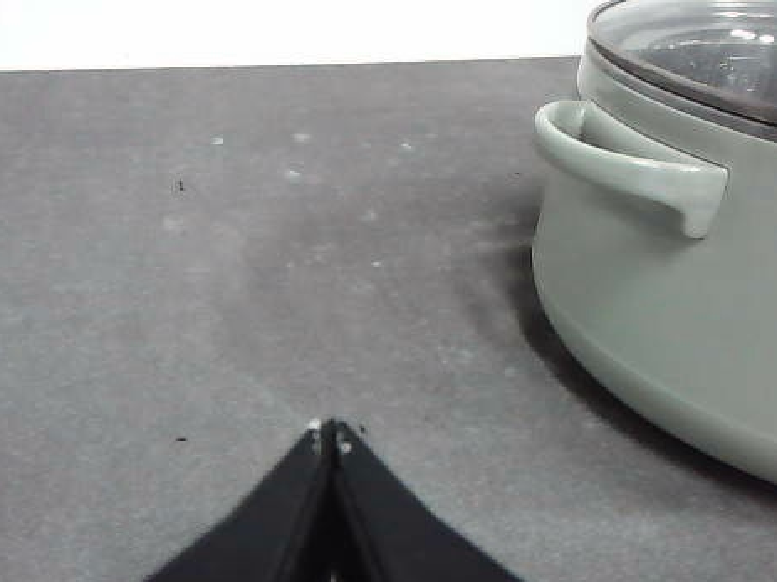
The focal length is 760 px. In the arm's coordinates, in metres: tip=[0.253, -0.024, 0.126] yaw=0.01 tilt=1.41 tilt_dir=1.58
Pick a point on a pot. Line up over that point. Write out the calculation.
Pot: pixel (720, 275)
Going straight down, the gripper lands: below the image
Offset right in the image ~ 0.127 m
Offset up in the image ~ 0.117 m
Image right, in the arm's axes = (cos(yaw), sin(yaw)) = (cos(0.01), sin(0.01)) = (1.000, 0.010)
Image up, in the arm's axes = (-sin(yaw), cos(yaw)) = (-0.010, 1.000)
Move = offset right * image right + offset up * image up = 0.127 * (1.000, 0.010) + 0.117 * (-0.010, 1.000) = (0.126, 0.118) m
Goal = tip + move = (0.253, -0.024) + (0.126, 0.118) = (0.379, 0.094) m
Distance to move = sqrt(0.126**2 + 0.118**2) = 0.173 m
Lined up before the move (within 0.02 m)? 0.173 >= 0.02, so no
